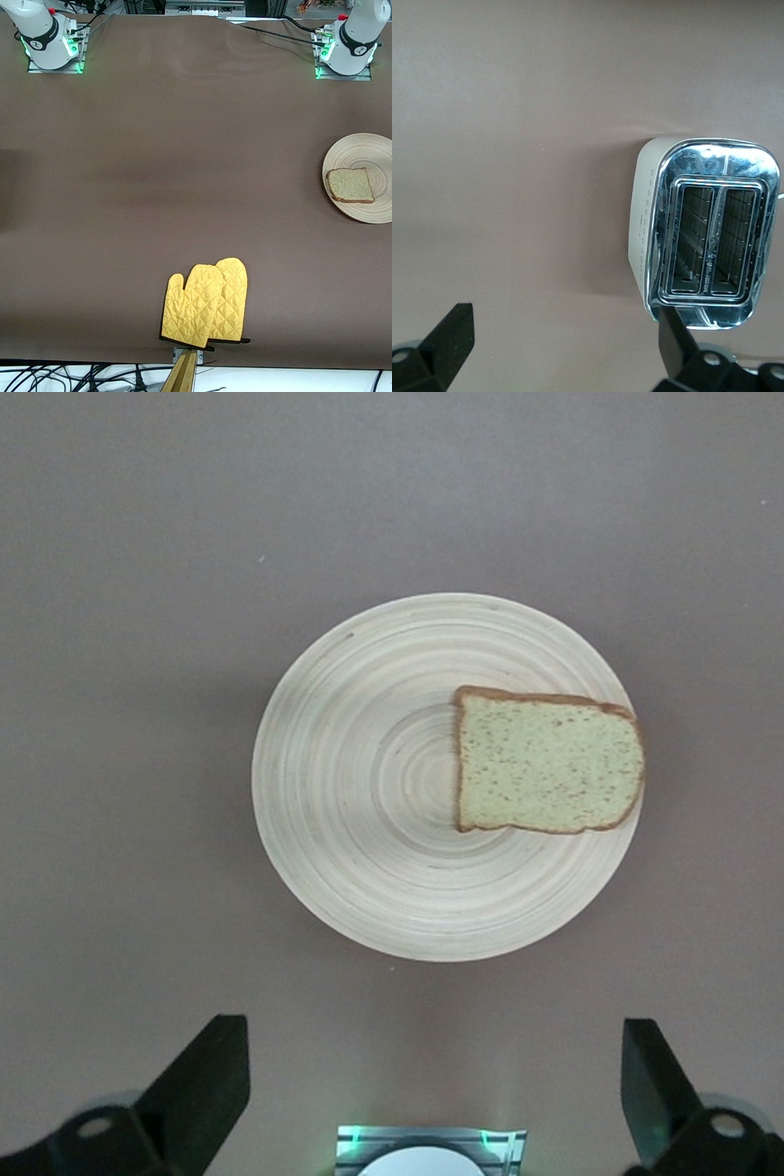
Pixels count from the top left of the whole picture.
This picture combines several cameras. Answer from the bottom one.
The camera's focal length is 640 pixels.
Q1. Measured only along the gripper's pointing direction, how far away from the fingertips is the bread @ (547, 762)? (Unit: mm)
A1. 324 mm

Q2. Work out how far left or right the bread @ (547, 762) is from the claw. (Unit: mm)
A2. 62 mm to the right

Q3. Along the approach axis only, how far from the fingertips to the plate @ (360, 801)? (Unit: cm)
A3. 34.7 cm

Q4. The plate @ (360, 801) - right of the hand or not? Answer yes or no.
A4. no

